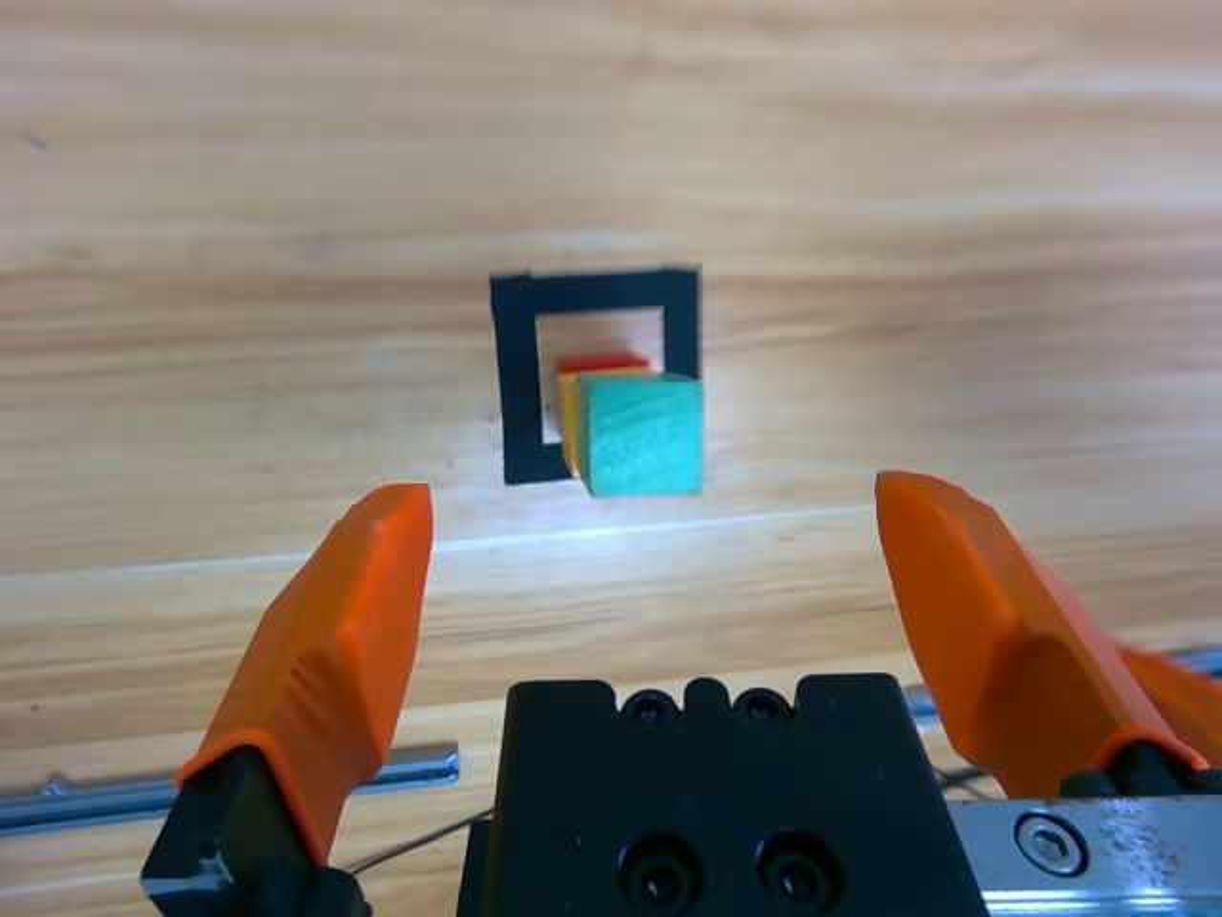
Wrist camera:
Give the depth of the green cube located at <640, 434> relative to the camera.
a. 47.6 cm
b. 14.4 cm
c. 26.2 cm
c
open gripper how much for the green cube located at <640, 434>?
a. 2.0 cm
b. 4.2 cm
b
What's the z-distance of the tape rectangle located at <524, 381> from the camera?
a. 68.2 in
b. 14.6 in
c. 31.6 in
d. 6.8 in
b
